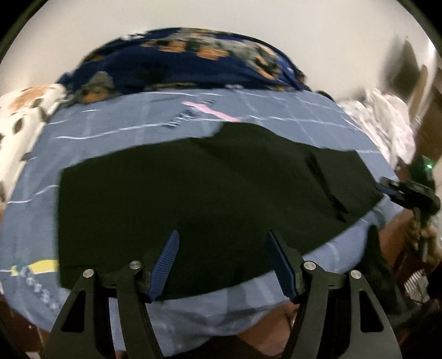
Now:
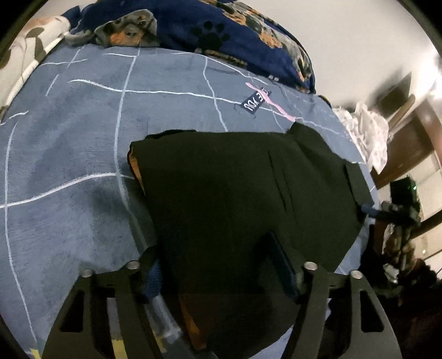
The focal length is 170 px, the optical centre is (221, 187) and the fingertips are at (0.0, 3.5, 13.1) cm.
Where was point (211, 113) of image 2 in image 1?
[132, 139]
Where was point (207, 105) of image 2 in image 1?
[132, 134]
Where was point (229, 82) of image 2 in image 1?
[165, 107]
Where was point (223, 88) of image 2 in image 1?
[155, 115]
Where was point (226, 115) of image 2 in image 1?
[144, 138]
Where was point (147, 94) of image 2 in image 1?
[96, 137]
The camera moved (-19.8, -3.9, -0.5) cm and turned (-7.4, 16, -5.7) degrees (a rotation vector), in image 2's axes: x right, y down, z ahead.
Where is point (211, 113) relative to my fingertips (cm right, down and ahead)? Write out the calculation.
Match in image 1: (132, 139)
Lens distortion: too large to triangulate
Estimated depth ≈ 20.2 cm
Right of the camera ≈ -1.2 cm
Down from the camera ≈ -9.4 cm
From the fingertips = (right, down, depth) - fingertips = (-1.2, -9.4, 20.2) - (0.0, 3.5, 13.1) = (-1.2, -12.9, 7.1) cm
Would closing now pinch that exact spot? no
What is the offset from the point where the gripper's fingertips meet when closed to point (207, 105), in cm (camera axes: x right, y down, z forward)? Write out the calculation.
Match in image 1: (132, 134)
Lens distortion: too large to triangulate
Estimated depth ≈ 20.6 cm
Right of the camera ≈ -1.8 cm
Down from the camera ≈ -10.8 cm
From the fingertips = (right, down, depth) - fingertips = (-1.8, -10.8, 20.6) - (0.0, 3.5, 13.1) = (-1.8, -14.3, 7.5) cm
Would closing now pinch that exact spot? no
